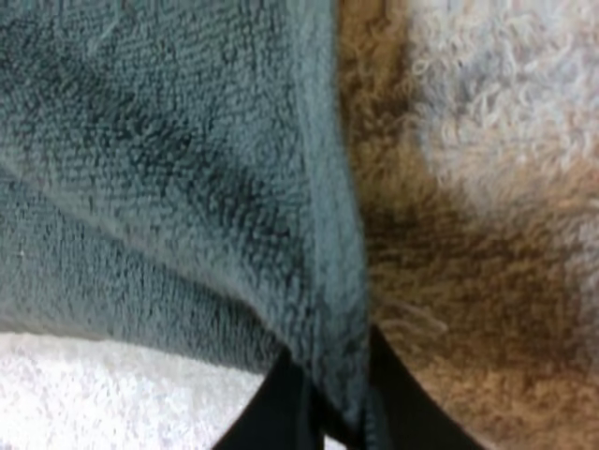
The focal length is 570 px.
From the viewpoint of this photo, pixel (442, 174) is 4.6 inches away.
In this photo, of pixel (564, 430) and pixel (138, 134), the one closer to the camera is pixel (564, 430).
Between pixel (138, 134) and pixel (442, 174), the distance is 2.9 inches.
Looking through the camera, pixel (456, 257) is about 4.7 inches away.
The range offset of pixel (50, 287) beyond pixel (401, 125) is 2.2 inches.
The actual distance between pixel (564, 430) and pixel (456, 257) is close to 1.7 inches.
